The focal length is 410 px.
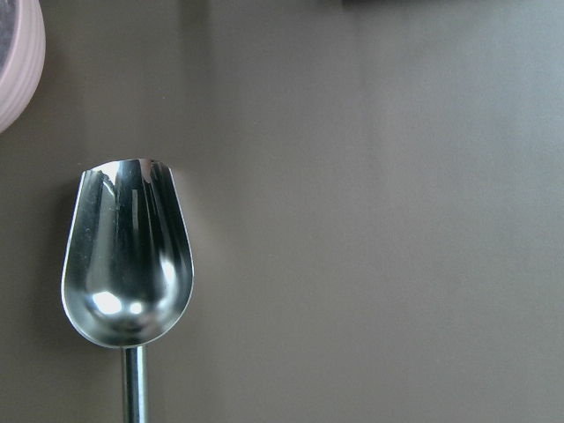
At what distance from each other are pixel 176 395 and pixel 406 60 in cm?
35.7

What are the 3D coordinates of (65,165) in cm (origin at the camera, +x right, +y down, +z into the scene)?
(-18.4, -3.8, 34.5)

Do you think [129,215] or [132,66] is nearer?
[129,215]

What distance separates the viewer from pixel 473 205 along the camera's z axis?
0.370m

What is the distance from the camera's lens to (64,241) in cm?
34.5

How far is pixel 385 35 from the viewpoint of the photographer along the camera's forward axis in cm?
36.5

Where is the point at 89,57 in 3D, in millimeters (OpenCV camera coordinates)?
(-165, -130, 348)

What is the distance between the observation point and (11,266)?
13.44 inches

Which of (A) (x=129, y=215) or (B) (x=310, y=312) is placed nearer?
(A) (x=129, y=215)

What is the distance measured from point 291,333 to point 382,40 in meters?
0.273

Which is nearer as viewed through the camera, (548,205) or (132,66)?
(132,66)

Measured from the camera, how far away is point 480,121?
0.371 meters

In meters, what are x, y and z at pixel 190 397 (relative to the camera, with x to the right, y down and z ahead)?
(-0.079, 0.161, 0.351)

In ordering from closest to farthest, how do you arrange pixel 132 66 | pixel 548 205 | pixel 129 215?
pixel 129 215 → pixel 132 66 → pixel 548 205

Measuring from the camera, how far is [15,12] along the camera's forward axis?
0.257 m

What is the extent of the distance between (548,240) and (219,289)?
0.303 metres

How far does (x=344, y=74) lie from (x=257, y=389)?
0.942 ft

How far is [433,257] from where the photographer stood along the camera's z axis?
1.203ft

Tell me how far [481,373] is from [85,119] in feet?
1.364

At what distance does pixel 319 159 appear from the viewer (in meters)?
0.360

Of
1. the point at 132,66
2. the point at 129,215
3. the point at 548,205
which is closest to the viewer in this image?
the point at 129,215

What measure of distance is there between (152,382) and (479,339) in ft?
0.958

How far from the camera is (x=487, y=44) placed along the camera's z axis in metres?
0.372
